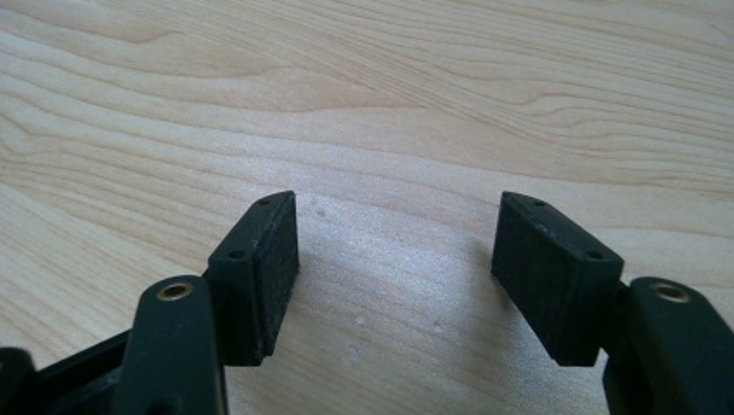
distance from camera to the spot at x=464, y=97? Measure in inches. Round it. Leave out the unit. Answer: 6
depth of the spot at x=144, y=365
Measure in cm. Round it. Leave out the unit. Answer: 5
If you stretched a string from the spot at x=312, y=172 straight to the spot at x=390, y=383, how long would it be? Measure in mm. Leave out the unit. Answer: 71
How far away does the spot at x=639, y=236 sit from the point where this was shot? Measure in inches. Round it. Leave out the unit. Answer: 5
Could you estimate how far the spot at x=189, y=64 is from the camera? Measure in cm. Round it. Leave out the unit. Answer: 15
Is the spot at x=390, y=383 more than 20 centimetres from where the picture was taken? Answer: No.
